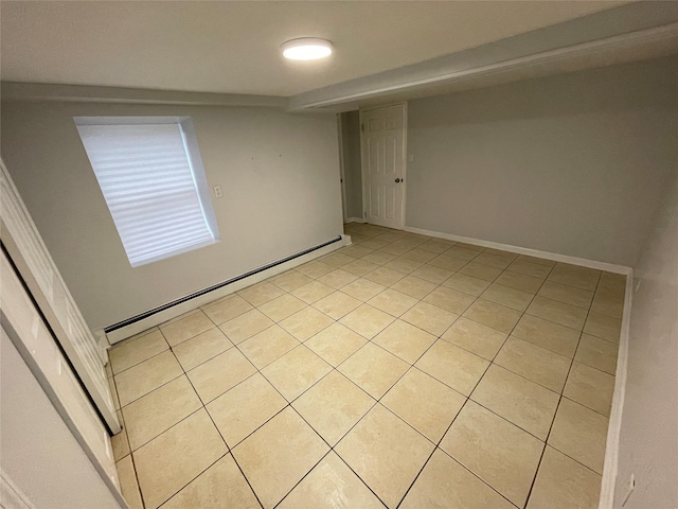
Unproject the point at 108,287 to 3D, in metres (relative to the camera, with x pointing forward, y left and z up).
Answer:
(2.32, 2.02, -0.29)

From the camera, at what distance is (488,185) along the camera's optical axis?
3.62 metres

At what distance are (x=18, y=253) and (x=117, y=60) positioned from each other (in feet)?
3.54

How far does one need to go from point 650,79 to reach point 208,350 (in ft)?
15.0

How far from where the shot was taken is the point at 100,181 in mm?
2240

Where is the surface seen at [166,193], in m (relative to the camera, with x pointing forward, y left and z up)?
(2.64, 1.71, 0.61)

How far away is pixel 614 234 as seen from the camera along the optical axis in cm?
288

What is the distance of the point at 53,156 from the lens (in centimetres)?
192

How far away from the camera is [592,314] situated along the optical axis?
2.35 metres

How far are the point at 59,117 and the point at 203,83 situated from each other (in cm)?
104

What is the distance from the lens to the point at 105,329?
2340mm

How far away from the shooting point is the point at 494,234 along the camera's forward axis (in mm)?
3773

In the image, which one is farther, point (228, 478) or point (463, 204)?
point (463, 204)

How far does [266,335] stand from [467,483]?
5.63 feet

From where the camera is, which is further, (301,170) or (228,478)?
(301,170)

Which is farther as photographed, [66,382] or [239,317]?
[239,317]

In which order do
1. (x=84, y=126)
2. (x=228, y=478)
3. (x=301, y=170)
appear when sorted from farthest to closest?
(x=301, y=170) → (x=84, y=126) → (x=228, y=478)

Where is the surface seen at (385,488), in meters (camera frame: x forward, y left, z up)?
(1.29, -0.22, -1.13)

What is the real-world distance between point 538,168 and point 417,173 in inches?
62.9

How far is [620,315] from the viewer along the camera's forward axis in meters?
2.30

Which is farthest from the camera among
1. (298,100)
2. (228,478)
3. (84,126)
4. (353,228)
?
(353,228)

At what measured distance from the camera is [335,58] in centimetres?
165

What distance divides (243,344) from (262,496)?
1172 mm
